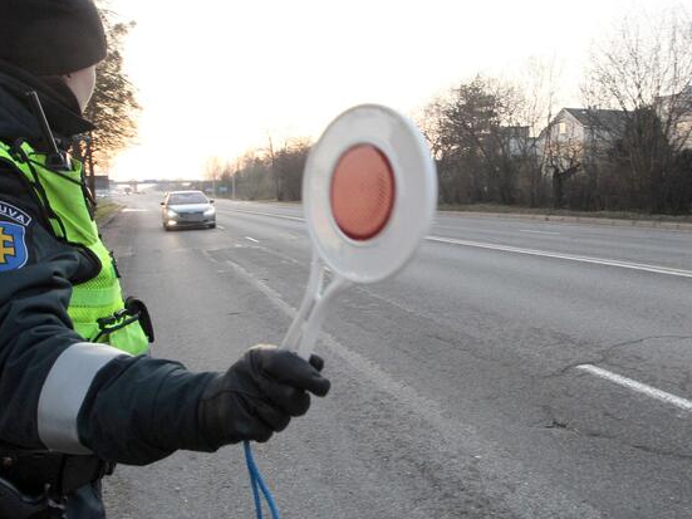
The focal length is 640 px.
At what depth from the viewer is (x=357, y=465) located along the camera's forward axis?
354 cm

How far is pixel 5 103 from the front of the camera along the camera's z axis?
1.33m

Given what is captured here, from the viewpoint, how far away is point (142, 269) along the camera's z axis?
13.2 metres

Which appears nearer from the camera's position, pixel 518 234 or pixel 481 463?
pixel 481 463

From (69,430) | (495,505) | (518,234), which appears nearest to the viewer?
(69,430)

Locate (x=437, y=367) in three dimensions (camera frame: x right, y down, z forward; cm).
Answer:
(76, 89, 528)

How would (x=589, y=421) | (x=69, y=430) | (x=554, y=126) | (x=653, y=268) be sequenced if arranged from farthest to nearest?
(x=554, y=126)
(x=653, y=268)
(x=589, y=421)
(x=69, y=430)

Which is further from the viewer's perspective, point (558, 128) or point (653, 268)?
point (558, 128)

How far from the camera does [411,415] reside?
4.24 meters

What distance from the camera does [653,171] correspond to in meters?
25.7

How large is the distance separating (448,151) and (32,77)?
41824 mm

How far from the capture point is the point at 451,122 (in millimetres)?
41114

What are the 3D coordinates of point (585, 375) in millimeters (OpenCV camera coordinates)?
(1835, 884, 4870)

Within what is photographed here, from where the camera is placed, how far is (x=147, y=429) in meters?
0.97

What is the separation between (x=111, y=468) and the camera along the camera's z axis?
1.46 meters

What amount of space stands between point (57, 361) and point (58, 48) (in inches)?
30.2

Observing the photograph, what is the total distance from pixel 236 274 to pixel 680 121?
2147 cm

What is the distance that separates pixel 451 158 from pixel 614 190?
14640 mm

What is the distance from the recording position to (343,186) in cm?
106

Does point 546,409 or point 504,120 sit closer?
point 546,409

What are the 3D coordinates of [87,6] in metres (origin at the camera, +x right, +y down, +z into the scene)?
(-0.58, -0.57, 1.48)

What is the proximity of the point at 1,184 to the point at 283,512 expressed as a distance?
2.36 m

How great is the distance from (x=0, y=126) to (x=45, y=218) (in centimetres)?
22
